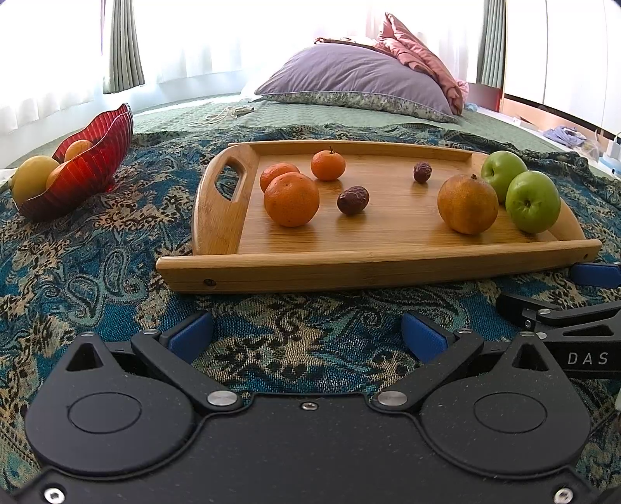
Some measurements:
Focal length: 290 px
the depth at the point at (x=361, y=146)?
14.1 in

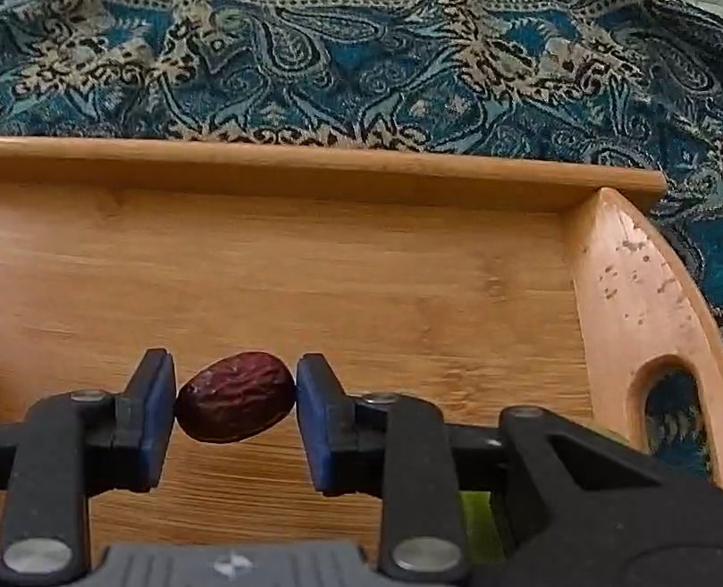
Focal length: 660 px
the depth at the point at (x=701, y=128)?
11.5 in

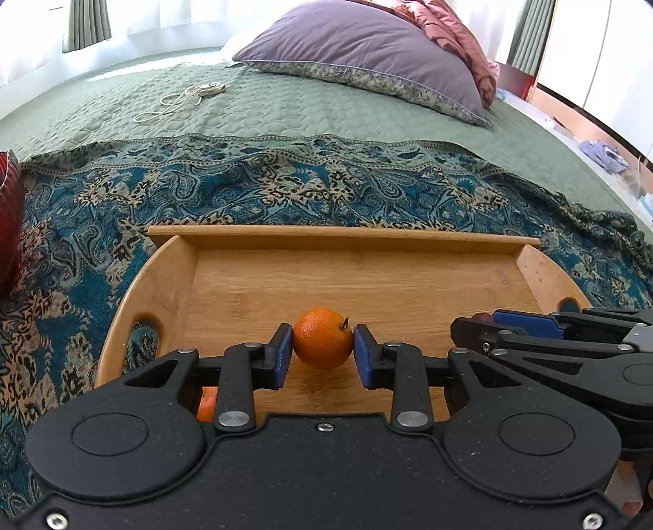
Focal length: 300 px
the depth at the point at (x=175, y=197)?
10.9 in

